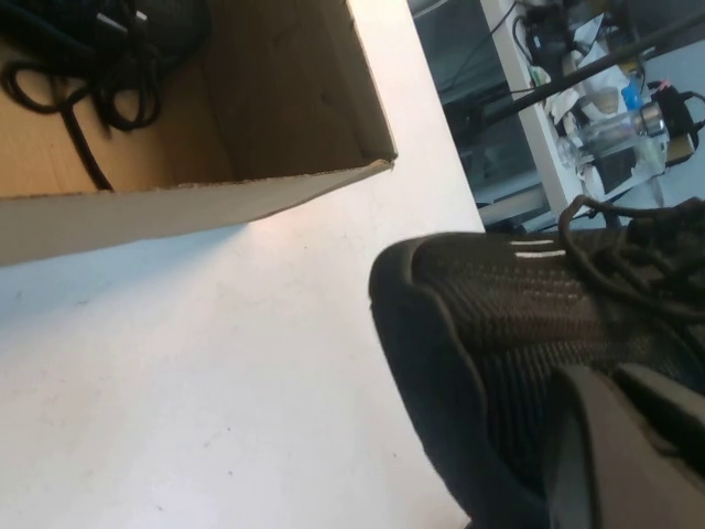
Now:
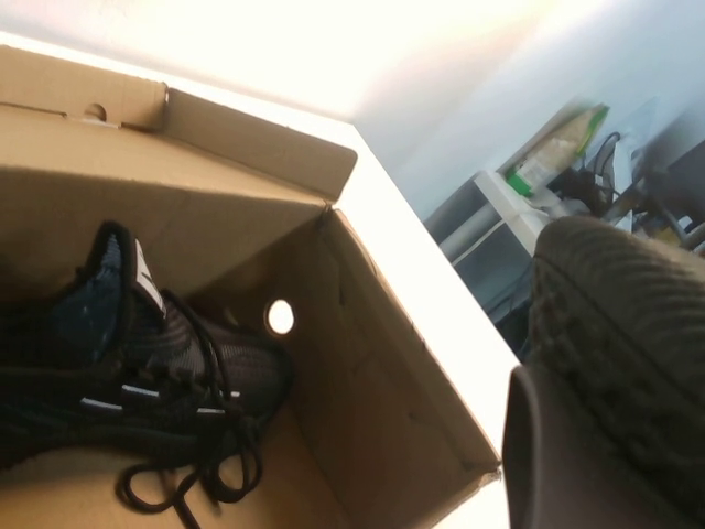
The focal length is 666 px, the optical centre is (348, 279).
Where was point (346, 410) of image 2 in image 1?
[259, 82]
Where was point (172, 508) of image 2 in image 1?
[59, 115]
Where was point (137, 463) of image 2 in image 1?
[26, 60]
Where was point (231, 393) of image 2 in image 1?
[137, 13]
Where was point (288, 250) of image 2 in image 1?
out of view
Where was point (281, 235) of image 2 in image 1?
out of view
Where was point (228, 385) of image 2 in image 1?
[135, 2]
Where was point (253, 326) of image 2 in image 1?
out of view
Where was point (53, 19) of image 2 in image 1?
out of view
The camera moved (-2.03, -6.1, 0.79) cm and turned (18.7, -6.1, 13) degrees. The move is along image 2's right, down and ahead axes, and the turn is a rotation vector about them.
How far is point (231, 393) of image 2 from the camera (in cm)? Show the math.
Same point in image 1: (137, 13)
Lens distortion: small
With the camera's turn undone = (137, 13) rotated by (-18.7, 6.1, -13) degrees = (197, 287)
Shift in y = 287 - 393 = -106 px
Pixels from centre = 287 - 279 = 8 px
Depth = (focal length * move down - pixels from centre * move ahead) / shift = (666 * (-6.1) - 8 * 0.79) / (-106) = (-4062.6 - 6.32) / (-106) = -4068.92 / (-106) = 38.4 cm
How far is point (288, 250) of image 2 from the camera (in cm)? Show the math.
Same point in image 1: out of view, so can't triangulate
Depth by eye ~ 48.3 cm
